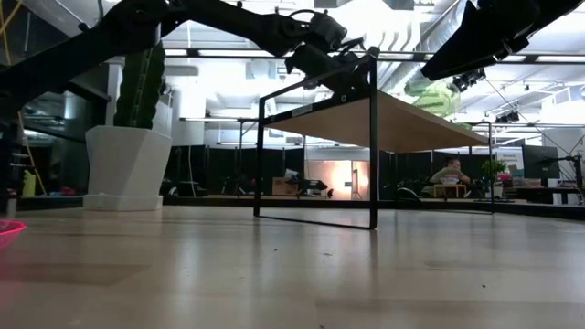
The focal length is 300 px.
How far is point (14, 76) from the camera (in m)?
0.393
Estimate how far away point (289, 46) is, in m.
0.576
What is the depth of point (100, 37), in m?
0.440
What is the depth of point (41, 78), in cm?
40.6
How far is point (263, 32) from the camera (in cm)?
55.1
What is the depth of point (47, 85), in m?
0.423
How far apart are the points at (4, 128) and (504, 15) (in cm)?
60.9
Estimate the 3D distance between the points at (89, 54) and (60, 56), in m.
0.034
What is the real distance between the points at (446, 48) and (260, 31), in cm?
34.5
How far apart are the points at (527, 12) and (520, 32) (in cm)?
1.5
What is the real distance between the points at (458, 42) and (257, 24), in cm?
36.3
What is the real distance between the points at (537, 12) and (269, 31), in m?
0.411
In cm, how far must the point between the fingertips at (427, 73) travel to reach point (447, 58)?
4.6
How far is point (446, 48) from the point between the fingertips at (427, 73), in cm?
5.0
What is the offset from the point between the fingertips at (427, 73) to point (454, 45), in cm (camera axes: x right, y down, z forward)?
0.5, -1.4, -5.3
